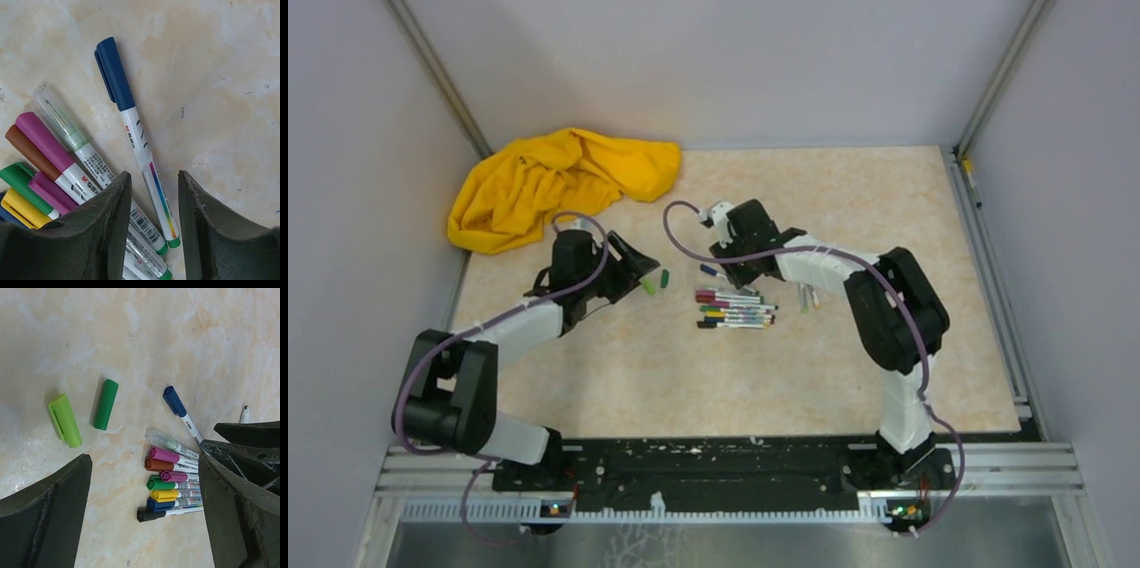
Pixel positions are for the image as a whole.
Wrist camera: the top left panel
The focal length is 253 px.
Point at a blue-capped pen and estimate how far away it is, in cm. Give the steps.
Location: (133, 131)
Edges: (102, 40), (170, 246)
Size in pixels = √((170 - 102)² + (246 - 40)²) = 217 px
Actual size ≈ 13.8 cm
Distance from the camera = focal length · actual size / size in pixels = 253 · 13.8 / 217 = 16.1 cm
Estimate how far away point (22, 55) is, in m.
0.15
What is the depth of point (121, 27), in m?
0.15
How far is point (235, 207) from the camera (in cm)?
17.7
